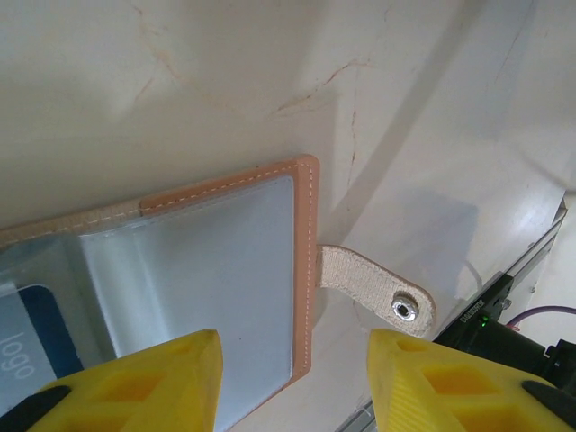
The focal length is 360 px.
If I flick the sleeved credit card @ (40, 325) sideways toward whichever left-or-right border of the image is closest, does it go right or left?
left
Suppose the sleeved credit card @ (40, 325) stays put and the gripper edges right from the camera's view. Does the gap between them shrink?
no
